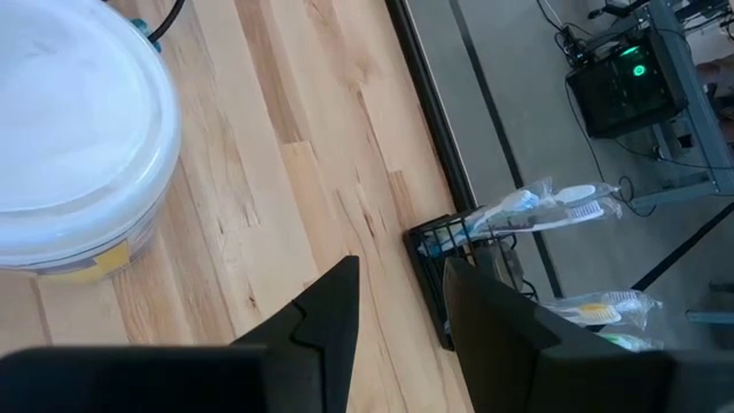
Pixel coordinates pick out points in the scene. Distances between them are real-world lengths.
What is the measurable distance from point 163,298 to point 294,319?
0.302 metres

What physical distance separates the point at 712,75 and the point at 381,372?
3.003 m

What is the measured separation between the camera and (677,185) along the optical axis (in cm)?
269.1

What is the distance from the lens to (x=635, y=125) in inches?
92.16

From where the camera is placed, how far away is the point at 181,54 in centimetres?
36.9

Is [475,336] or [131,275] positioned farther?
[131,275]

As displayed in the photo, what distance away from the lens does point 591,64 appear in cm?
241.6

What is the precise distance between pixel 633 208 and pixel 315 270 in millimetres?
2934

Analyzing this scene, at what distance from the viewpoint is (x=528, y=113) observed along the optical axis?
2181mm

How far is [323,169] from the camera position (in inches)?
16.79

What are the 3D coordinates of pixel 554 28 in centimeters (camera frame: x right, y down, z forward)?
(130.8, -124.9, 258.5)

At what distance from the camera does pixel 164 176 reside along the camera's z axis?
0.499 feet

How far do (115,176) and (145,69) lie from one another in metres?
0.046

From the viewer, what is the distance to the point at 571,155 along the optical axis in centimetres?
232.6

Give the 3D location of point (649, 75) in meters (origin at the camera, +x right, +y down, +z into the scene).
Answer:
(1.673, -0.781, 2.190)

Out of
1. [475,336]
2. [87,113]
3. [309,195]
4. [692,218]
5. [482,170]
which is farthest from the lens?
[692,218]

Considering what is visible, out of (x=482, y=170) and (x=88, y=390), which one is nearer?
(x=88, y=390)

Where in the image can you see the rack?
(442, 255)
